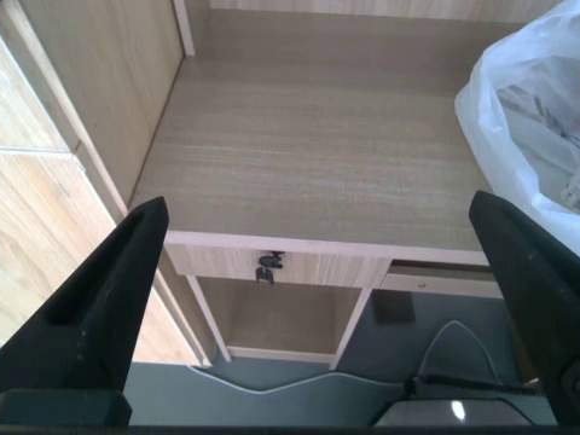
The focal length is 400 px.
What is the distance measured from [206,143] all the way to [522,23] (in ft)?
1.859

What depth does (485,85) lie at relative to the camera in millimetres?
439

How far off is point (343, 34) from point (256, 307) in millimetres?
620

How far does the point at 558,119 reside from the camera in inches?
20.99

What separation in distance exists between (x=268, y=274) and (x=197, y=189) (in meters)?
0.131

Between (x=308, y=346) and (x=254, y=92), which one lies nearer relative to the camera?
(x=254, y=92)

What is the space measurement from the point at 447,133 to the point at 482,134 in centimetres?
10.9

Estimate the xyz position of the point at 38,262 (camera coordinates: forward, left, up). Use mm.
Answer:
(519, 335, -60)

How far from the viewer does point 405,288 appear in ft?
1.750

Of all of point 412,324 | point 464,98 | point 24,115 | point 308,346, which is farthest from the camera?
point 412,324

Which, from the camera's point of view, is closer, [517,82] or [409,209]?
[409,209]

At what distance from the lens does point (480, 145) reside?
1.414 ft

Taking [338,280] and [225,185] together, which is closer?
[225,185]

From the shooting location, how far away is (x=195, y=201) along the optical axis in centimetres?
44.1

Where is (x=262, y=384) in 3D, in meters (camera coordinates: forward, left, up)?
(0.959, 0.068, -0.404)

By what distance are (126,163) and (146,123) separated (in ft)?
0.237

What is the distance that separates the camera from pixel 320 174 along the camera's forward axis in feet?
1.542

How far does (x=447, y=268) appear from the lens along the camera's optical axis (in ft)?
1.675

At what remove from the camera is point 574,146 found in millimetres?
501

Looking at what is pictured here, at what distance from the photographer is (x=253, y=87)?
55.6cm

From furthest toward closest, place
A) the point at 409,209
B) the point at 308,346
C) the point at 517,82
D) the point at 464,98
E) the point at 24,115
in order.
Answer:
the point at 308,346
the point at 517,82
the point at 464,98
the point at 409,209
the point at 24,115

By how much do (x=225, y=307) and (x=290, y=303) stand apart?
18.6cm

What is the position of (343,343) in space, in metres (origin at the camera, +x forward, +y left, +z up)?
(0.805, -0.105, -0.254)
